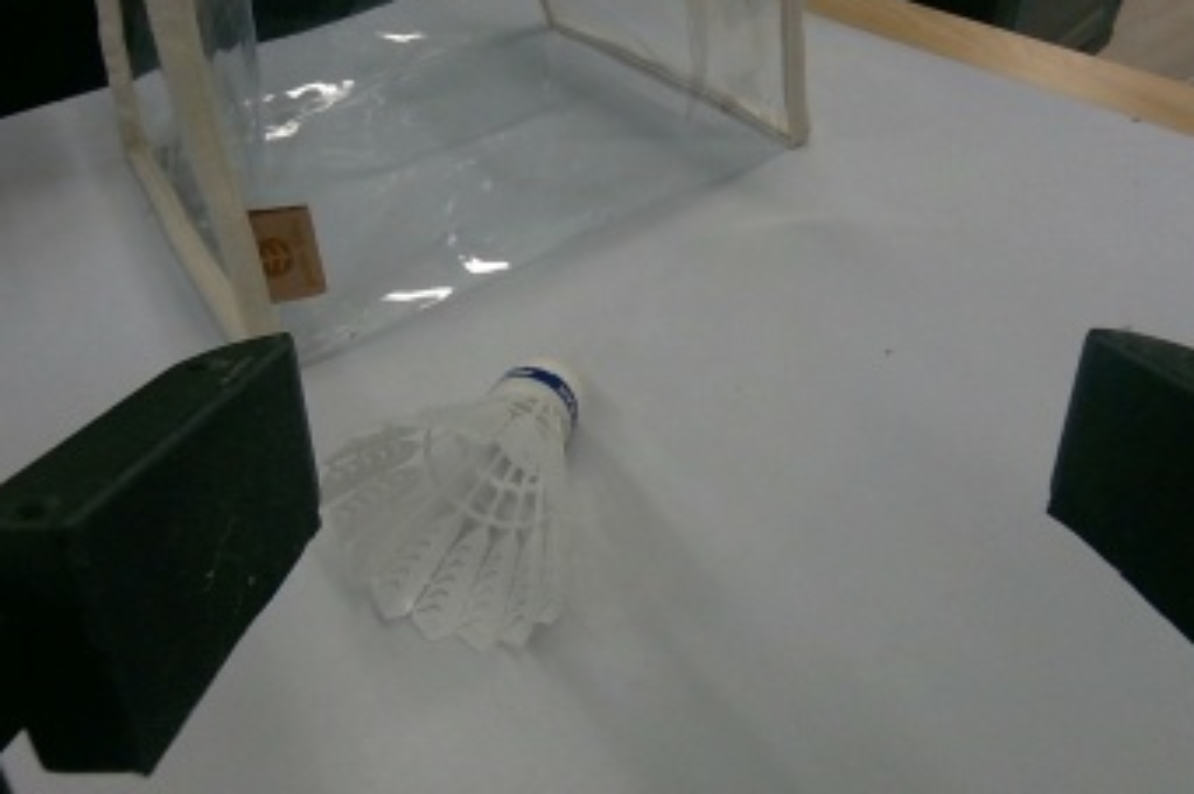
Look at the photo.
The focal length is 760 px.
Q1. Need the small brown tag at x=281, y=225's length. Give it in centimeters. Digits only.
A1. 3.0

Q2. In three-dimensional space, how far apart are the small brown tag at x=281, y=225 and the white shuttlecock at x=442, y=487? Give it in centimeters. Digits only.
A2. 9.4

